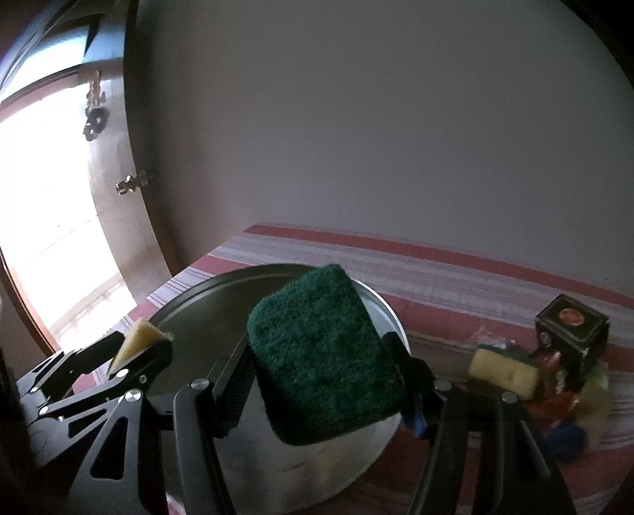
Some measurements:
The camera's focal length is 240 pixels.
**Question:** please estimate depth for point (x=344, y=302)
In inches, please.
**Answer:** Point (x=344, y=302) lies at roughly 3.8 inches from the camera.

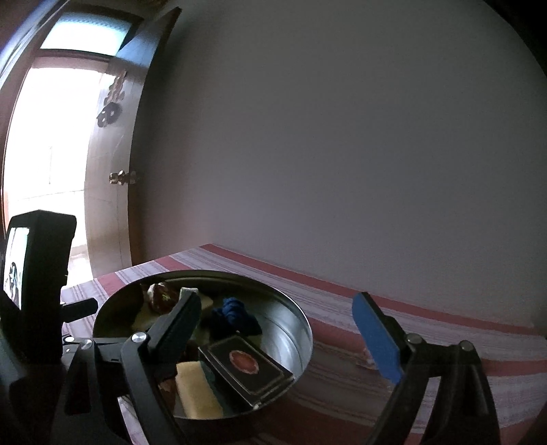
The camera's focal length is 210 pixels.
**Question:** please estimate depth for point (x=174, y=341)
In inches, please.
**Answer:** Point (x=174, y=341) lies at roughly 2.9 inches from the camera.

